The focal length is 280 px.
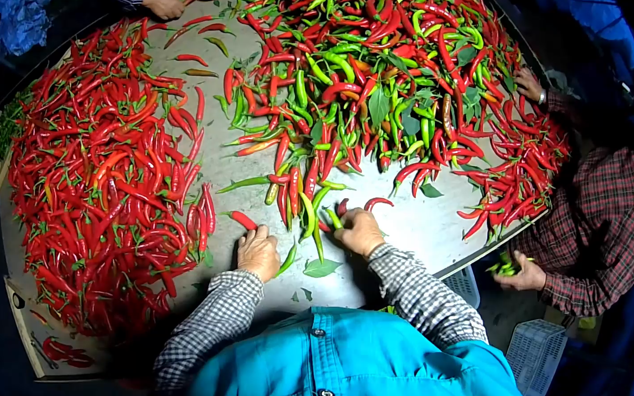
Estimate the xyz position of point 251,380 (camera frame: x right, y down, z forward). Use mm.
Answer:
(-56, 170, 209)

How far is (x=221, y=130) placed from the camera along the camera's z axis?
0.623m

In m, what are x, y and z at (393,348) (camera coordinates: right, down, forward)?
(0.082, 0.147, 0.238)

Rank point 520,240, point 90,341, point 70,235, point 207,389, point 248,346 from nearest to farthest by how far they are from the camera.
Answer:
1. point 207,389
2. point 248,346
3. point 70,235
4. point 90,341
5. point 520,240

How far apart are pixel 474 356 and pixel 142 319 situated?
644 mm

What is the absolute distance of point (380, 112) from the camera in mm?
549

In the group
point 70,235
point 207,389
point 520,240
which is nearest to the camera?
point 207,389

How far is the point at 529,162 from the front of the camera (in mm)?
651

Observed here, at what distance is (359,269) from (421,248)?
15.5 cm

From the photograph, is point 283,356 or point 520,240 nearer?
point 283,356

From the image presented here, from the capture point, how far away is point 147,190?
52.6 cm

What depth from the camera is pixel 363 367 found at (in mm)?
211

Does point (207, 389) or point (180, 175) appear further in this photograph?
point (180, 175)

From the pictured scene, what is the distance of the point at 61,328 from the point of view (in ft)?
1.528

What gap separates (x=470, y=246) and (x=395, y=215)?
23.0 cm

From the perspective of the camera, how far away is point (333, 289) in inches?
23.19

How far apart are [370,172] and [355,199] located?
0.076 metres

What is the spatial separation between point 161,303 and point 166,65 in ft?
2.161

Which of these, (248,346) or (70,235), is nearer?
(248,346)

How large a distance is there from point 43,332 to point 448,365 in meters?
1.041

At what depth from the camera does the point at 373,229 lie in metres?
0.502

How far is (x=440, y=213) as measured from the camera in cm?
63.6

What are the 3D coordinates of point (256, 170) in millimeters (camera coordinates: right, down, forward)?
(-138, -64, 615)
